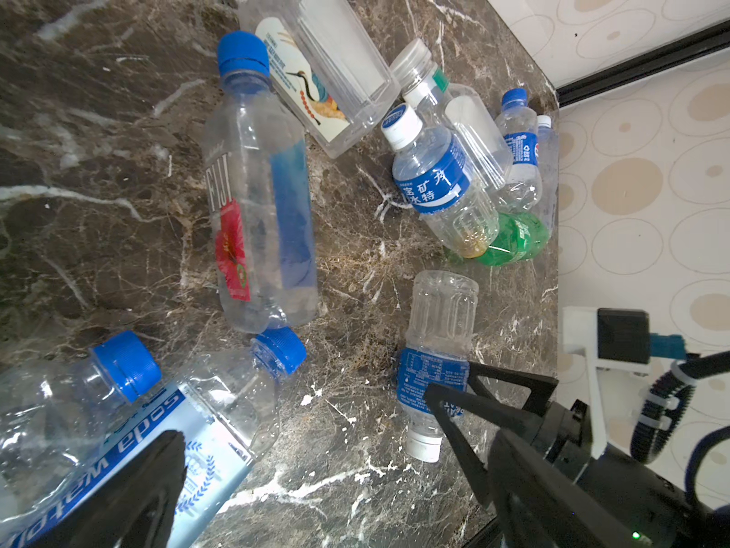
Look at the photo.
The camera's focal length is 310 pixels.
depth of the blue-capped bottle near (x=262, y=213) 0.162 meters
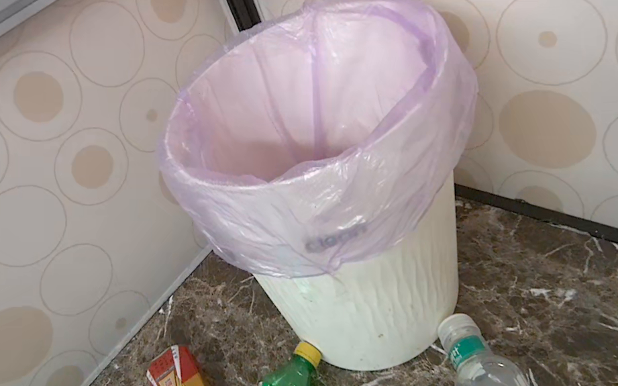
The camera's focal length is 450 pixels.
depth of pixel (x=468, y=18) 0.524 meters
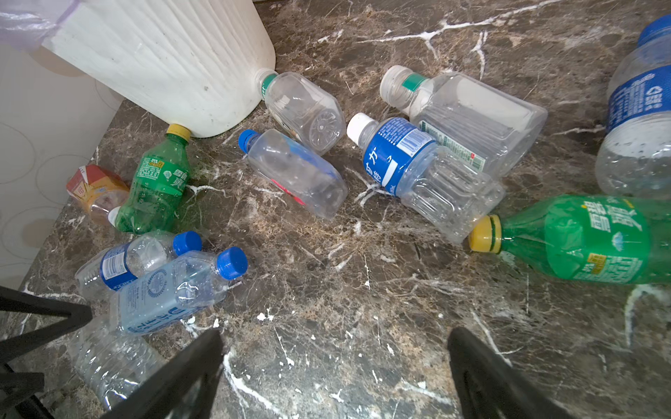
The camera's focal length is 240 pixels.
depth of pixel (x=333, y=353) 0.238 meters
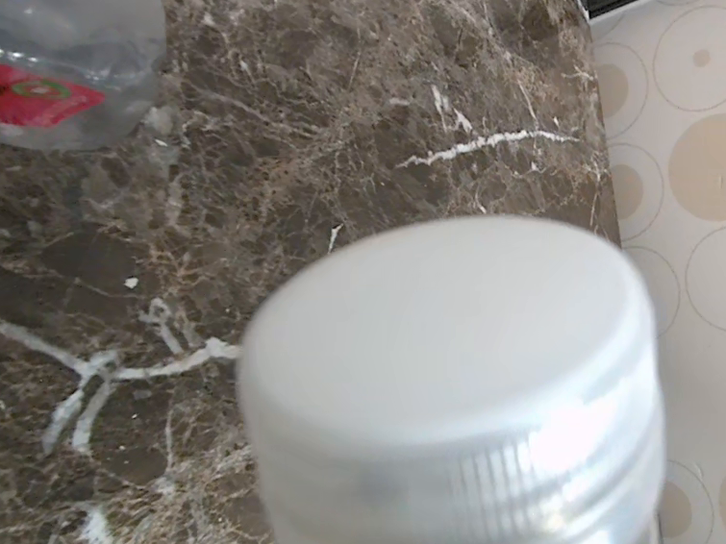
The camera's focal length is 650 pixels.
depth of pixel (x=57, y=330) 0.227 meters
